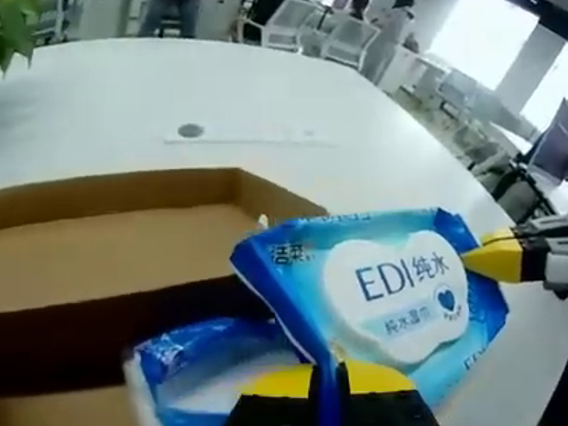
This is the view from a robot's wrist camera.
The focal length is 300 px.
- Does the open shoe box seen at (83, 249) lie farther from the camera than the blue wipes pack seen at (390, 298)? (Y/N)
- Y
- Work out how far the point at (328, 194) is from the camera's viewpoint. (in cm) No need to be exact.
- 41 cm
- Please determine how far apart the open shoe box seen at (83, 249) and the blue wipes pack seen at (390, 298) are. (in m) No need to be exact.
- 0.22 m
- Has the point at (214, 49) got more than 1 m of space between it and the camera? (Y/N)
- N
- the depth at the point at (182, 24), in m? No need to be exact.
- 2.16 m
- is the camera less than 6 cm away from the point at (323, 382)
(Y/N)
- N
